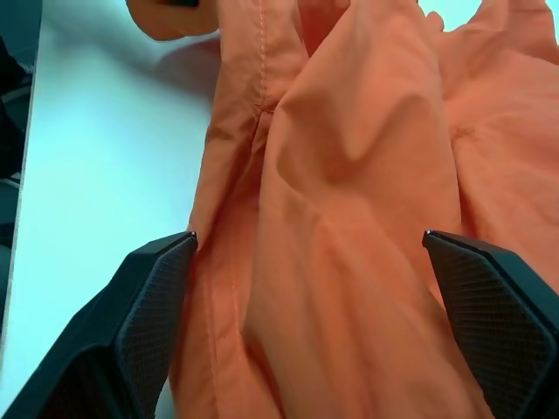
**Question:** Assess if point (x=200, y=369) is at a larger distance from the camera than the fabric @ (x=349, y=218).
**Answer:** No

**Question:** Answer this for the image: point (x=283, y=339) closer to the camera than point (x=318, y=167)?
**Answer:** Yes

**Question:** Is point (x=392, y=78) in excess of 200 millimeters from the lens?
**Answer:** No

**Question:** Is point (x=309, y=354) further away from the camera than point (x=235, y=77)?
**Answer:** No

